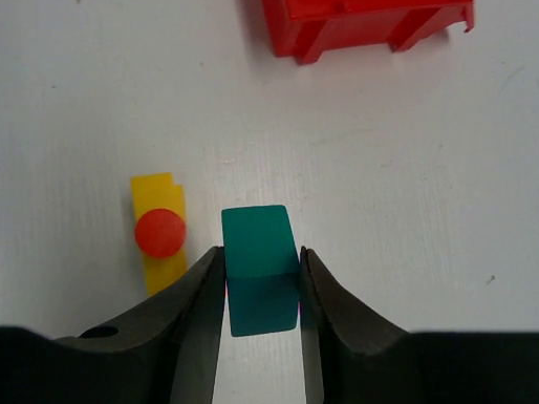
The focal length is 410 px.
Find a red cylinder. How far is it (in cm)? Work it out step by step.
Location: (159, 232)
Endpoints: (134, 234), (186, 234)
Apparent size = 186 - 134 = 52 px
Real size ~ 2.4 cm
Distance from the camera = focal length * real size / apparent size = 410 * 2.4 / 52 = 18.9 cm
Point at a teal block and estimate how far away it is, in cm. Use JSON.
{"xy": [257, 253], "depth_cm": 14.1}
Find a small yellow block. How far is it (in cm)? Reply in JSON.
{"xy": [153, 193], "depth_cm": 24.6}
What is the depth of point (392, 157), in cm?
35.3
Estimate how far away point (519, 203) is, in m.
0.378
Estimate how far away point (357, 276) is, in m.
0.336
